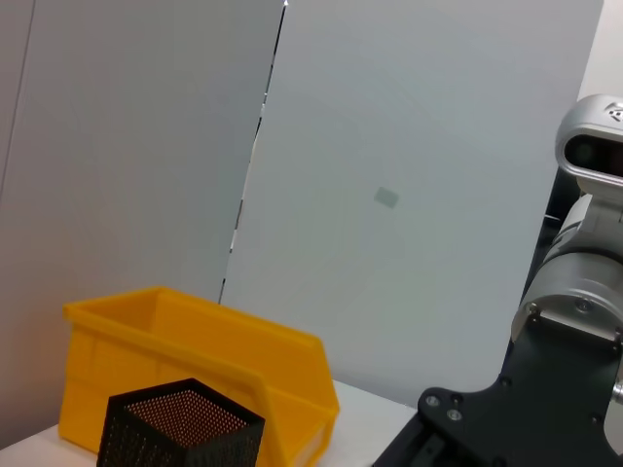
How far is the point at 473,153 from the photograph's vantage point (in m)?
0.77

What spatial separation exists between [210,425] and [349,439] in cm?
26.9

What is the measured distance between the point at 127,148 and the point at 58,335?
7.41 inches

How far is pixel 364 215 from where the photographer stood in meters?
0.80

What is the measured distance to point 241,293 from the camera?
84.1 cm

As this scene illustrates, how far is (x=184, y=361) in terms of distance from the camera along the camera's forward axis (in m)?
0.45

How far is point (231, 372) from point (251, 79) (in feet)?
1.48

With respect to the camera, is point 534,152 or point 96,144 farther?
point 534,152

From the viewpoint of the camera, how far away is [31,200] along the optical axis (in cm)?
48.9

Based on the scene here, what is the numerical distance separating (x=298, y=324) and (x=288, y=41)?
0.39 metres

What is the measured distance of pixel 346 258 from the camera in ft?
2.66

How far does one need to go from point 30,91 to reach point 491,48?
1.799 feet

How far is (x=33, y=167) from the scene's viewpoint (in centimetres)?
48.3

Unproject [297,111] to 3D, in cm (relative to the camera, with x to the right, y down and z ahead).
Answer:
(-1.0, -16.9, 80.4)

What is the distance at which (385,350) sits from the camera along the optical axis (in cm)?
81.1

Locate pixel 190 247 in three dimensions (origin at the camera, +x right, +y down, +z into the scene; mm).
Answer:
(-143, 15, 739)

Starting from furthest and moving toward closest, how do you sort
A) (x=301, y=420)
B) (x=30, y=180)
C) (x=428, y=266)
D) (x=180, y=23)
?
1. (x=428, y=266)
2. (x=180, y=23)
3. (x=301, y=420)
4. (x=30, y=180)

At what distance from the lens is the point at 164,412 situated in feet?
1.32

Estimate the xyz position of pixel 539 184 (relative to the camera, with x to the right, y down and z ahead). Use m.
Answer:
(0.298, -0.065, 0.757)

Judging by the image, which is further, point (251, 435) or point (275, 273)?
point (275, 273)

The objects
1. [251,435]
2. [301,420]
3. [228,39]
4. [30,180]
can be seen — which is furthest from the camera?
[228,39]

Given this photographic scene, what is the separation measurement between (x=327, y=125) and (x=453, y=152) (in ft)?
0.55

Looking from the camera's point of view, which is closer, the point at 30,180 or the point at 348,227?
the point at 30,180
